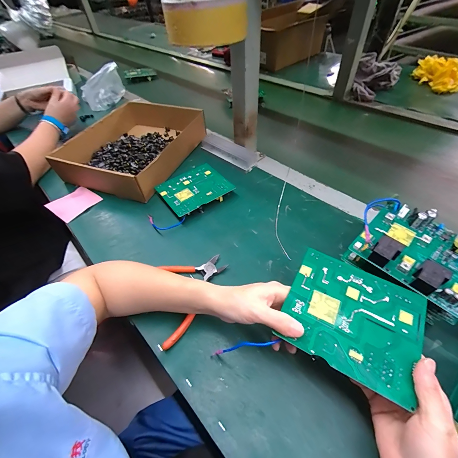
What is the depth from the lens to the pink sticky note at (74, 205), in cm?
51.1
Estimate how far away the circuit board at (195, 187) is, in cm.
50.2
